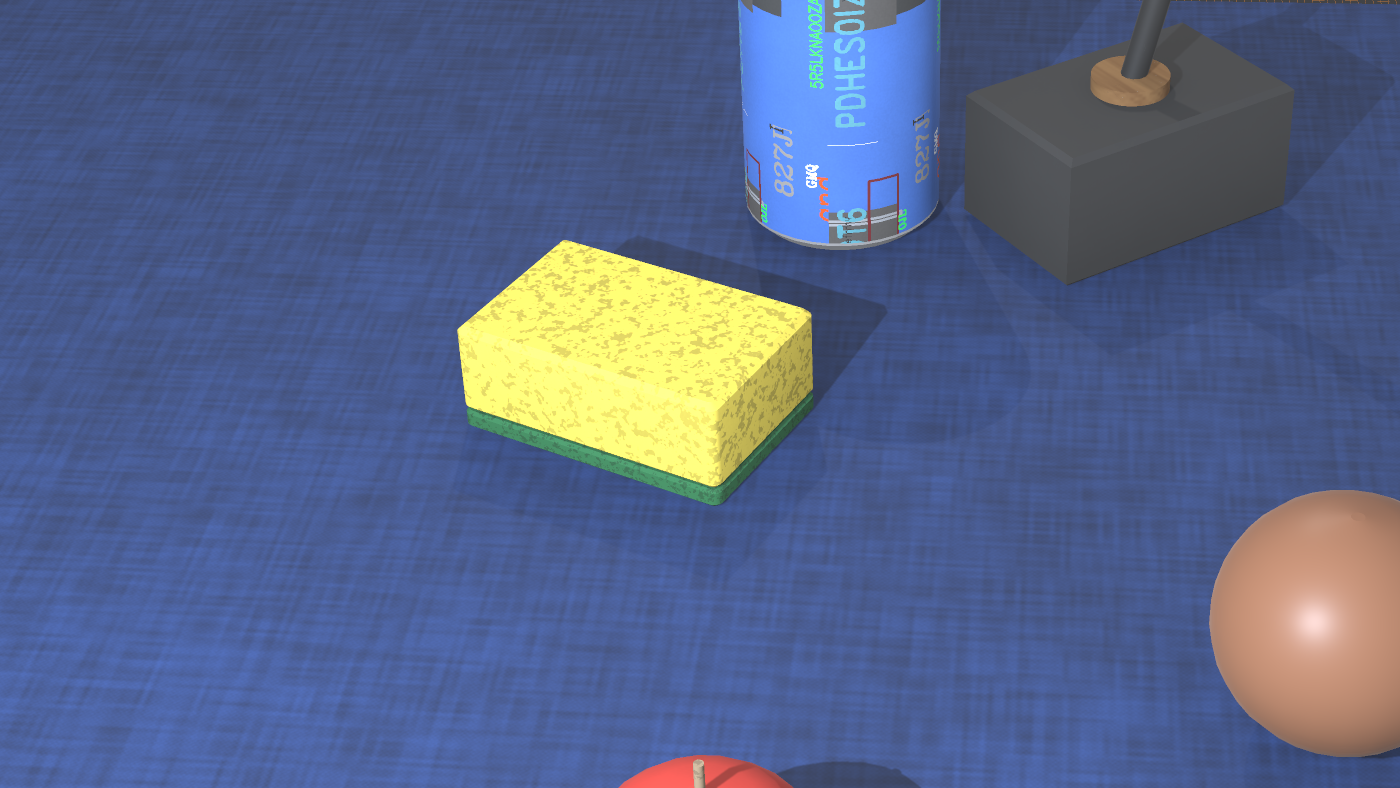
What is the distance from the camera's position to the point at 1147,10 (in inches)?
33.13

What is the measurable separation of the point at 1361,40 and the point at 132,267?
0.459 m

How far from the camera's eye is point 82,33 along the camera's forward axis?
1.031 m

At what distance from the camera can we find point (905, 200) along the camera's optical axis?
0.865 meters

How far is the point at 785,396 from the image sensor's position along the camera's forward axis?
2.550 ft

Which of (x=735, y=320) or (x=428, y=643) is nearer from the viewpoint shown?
(x=428, y=643)

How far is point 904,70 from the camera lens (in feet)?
2.745

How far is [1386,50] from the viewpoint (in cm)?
97.1

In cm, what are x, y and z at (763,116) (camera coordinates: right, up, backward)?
(2.1, 9.1, -85.4)

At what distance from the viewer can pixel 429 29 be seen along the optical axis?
1.020 m

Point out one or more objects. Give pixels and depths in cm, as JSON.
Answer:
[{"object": "sponge", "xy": [638, 370], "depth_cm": 75.5}]

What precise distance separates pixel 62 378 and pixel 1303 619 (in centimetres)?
40.8

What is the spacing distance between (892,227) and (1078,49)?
15.8 centimetres

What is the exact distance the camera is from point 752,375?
2.474 feet

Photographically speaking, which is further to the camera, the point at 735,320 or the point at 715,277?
the point at 715,277

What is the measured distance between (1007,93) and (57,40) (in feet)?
1.293

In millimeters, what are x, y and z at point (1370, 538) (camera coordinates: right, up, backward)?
(162, -35, -629)

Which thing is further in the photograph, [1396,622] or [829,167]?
[829,167]
